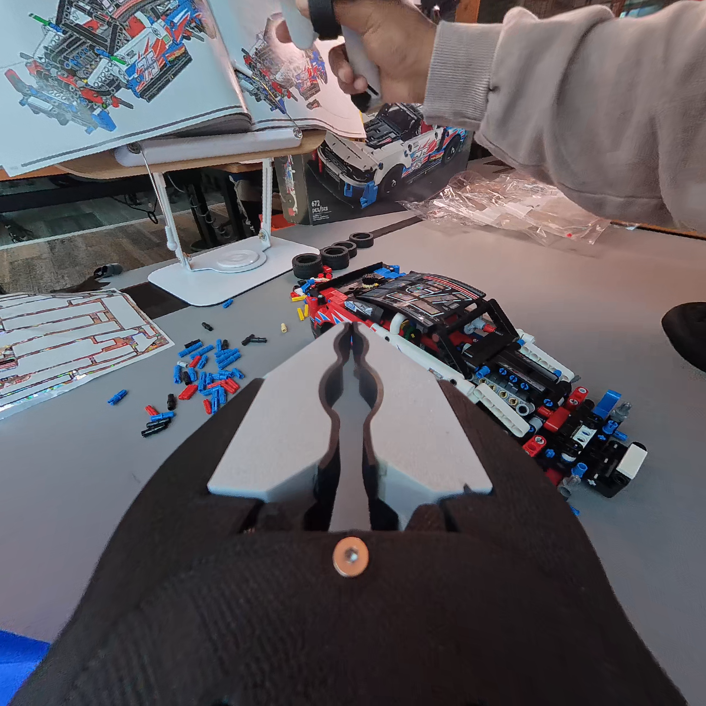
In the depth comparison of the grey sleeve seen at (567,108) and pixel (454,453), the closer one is pixel (454,453).
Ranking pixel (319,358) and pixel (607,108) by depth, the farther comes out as pixel (607,108).
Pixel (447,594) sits 2 in from the camera.
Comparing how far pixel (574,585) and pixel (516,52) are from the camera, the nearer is pixel (574,585).
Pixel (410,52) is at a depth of 11 in.
